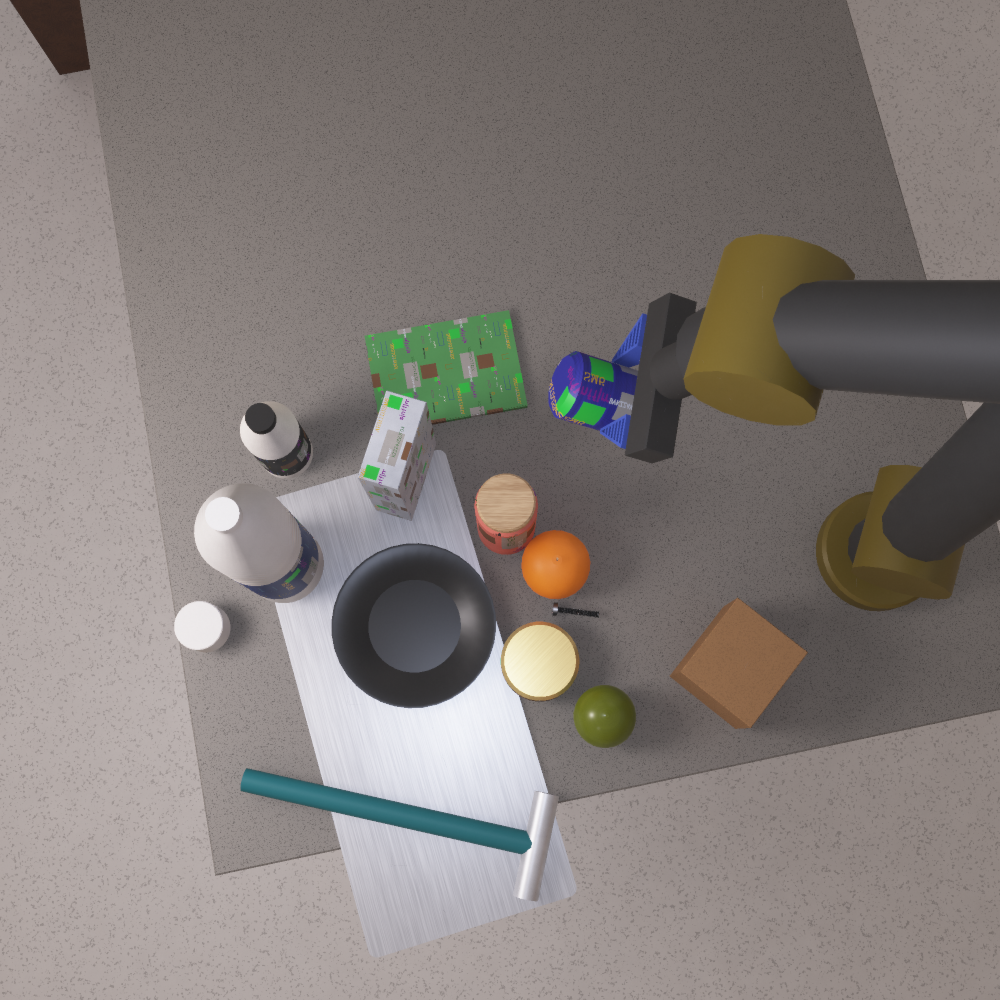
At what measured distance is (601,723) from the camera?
128.9 centimetres

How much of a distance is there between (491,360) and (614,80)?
0.387 m

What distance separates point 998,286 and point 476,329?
0.754m

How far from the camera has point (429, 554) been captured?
4.503ft

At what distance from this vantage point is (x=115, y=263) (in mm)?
2449

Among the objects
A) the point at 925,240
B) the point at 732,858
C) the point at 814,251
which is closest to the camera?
the point at 814,251

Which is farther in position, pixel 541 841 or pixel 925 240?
pixel 925 240

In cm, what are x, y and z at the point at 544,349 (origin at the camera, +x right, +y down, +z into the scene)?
(5.2, -17.5, 143.6)

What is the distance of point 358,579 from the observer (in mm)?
1367

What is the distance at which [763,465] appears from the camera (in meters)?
1.408

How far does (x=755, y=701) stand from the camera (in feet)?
4.162

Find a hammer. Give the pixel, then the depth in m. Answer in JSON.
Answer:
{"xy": [426, 821], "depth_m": 1.307}

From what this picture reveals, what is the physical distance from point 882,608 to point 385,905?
623 millimetres

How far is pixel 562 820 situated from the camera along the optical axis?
2239 mm

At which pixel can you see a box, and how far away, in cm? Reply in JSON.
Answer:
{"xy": [398, 455], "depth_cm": 122.5}

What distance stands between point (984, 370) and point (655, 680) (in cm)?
68.2

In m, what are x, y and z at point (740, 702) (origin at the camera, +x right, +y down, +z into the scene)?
(0.247, 0.208, 1.268)

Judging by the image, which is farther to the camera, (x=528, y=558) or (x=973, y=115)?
(x=973, y=115)

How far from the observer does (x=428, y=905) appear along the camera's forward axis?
1315 mm
